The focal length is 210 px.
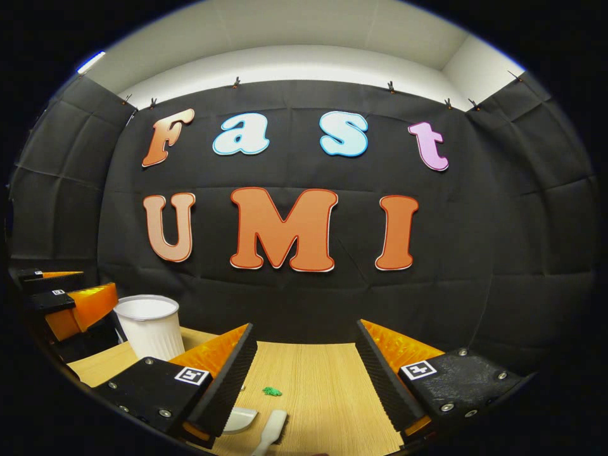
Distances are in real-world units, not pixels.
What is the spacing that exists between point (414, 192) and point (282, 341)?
72.5 cm

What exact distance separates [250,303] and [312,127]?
26.58 inches

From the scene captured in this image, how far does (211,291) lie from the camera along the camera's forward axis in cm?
59.6

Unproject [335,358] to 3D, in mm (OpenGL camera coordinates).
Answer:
(107, -473, -520)

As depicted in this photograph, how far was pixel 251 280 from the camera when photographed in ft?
1.926

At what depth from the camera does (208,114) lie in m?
0.598

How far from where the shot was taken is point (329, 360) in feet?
1.680

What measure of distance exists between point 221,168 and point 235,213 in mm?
177

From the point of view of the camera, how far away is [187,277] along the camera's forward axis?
599mm

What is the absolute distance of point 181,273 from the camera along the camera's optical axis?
60.1 cm

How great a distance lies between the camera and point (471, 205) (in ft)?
1.911

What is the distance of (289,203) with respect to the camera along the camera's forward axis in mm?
573

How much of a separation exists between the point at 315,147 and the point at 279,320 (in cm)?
63.3

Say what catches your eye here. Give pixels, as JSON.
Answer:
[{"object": "small broom", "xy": [272, 431]}]

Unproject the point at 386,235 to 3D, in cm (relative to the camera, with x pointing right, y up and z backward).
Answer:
(24.8, -2.4, -57.6)
